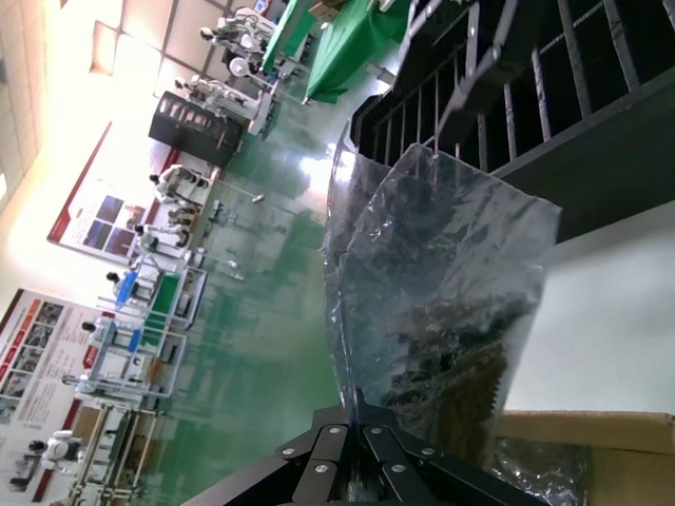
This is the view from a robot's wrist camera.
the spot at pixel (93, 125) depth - 7.0 meters
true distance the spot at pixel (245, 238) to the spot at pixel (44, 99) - 4.0 meters
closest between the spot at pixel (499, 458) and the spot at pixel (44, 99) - the spot at pixel (499, 458)
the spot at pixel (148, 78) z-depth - 7.2 meters
